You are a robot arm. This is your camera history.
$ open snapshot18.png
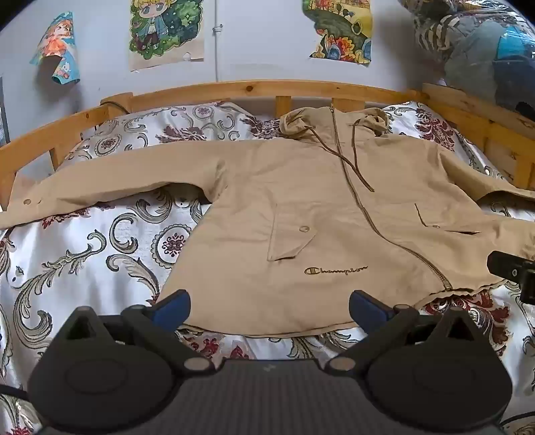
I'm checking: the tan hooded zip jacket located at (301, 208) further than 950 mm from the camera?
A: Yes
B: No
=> B
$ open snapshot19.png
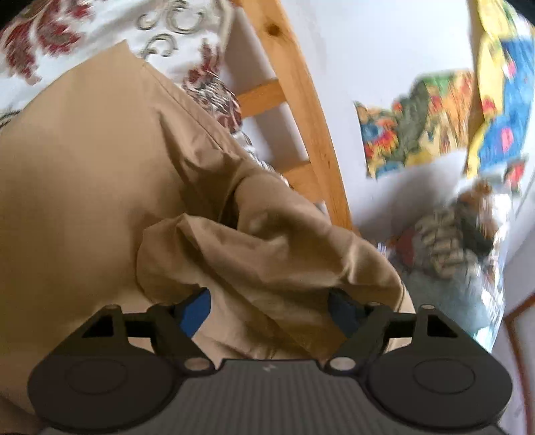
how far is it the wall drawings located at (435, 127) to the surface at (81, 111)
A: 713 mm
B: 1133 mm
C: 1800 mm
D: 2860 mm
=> A
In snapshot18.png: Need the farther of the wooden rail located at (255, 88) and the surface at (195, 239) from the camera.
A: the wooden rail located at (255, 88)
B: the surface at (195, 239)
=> A
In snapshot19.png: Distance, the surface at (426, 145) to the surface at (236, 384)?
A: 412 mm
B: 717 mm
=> B
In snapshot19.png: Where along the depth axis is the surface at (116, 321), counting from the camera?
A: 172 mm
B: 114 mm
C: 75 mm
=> C
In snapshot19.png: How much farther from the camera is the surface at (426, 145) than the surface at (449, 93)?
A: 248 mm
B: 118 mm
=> B
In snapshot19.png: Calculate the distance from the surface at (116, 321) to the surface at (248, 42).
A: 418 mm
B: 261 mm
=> A
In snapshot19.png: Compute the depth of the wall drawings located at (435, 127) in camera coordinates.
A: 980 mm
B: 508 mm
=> B
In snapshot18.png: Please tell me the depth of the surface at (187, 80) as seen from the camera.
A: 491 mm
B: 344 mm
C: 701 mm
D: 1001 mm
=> C
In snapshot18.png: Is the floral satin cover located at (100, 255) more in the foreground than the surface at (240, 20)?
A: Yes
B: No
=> A
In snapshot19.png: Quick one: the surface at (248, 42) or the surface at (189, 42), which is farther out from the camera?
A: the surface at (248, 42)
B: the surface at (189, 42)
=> A
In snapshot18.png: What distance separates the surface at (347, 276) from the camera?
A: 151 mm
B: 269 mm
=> B
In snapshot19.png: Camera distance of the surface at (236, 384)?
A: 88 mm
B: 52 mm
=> B
